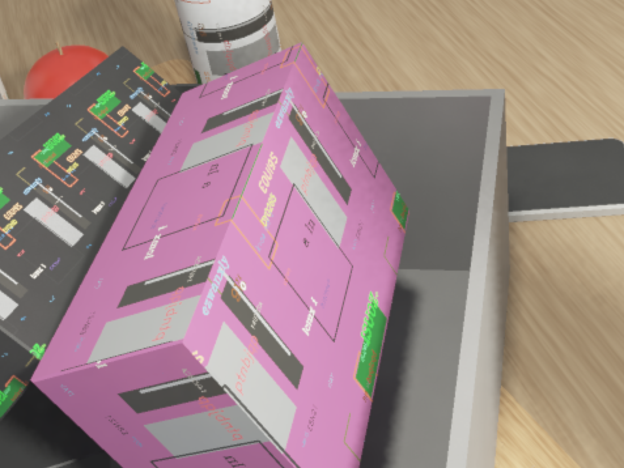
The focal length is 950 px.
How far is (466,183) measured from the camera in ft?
1.642

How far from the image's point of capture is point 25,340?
323mm

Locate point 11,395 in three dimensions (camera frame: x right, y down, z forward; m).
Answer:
(-0.106, 0.057, 0.335)

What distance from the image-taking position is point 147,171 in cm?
39.1

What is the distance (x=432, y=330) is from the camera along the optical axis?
0.511 m

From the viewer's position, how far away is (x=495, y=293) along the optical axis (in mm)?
424

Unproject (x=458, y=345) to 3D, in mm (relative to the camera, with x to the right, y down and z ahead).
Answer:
(77, 59, 499)

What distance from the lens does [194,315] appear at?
0.291m

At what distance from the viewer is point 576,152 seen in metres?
0.600

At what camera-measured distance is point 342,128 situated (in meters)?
0.416

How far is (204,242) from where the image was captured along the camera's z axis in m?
0.320
